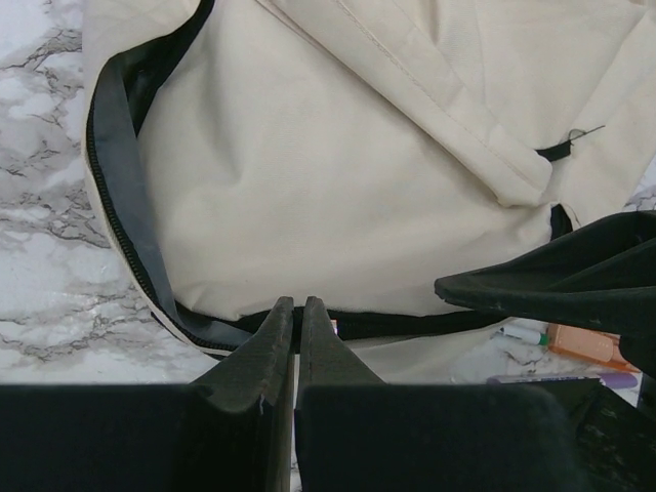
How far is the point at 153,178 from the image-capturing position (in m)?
0.237

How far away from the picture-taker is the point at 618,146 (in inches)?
11.98

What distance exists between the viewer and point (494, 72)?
0.270 metres

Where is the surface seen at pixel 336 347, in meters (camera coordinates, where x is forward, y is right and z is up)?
(0.099, 0.002, -0.023)

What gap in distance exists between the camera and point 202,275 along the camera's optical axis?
0.232 m

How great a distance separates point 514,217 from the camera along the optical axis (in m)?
0.278

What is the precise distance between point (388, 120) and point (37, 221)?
0.226m

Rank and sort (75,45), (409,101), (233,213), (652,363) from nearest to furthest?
(652,363), (233,213), (409,101), (75,45)

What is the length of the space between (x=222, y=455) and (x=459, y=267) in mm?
239

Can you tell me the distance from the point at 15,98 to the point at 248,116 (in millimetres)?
162

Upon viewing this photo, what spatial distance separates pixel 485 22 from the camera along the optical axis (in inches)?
10.49

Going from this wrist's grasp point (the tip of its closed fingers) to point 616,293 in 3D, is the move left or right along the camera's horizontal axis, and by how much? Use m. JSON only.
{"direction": "right", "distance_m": 0.090}

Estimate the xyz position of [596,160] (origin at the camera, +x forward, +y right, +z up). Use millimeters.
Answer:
(302, 182, 58)

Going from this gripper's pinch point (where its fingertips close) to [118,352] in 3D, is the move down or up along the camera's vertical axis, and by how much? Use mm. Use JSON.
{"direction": "down", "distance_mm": 46}

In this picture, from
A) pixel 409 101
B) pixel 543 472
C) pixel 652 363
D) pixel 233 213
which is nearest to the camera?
pixel 543 472

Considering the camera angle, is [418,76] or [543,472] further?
[418,76]

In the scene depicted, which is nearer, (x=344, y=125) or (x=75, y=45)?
(x=344, y=125)

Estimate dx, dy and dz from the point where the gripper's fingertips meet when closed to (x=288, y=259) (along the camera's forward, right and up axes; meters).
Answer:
(0.100, -0.013, 0.013)

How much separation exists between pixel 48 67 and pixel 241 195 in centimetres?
17.0

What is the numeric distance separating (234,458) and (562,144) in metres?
0.307

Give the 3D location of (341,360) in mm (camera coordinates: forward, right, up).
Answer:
(91, 3, -23)

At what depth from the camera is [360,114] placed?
10.13 inches

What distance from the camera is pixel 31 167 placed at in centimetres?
27.7

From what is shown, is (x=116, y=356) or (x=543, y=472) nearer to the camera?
(x=543, y=472)

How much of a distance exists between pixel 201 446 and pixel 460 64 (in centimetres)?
27.2

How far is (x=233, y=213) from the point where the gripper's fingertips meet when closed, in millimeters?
107

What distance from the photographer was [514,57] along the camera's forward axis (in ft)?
0.892
